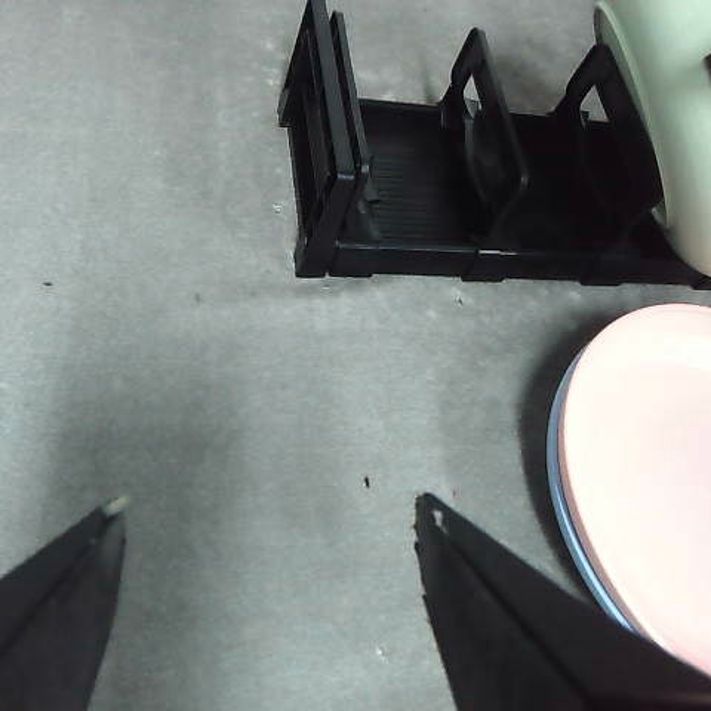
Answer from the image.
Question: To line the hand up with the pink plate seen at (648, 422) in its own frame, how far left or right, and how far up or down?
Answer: Right: 198 millimetres; down: 87 millimetres

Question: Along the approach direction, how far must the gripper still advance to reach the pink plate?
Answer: Approx. 218 millimetres

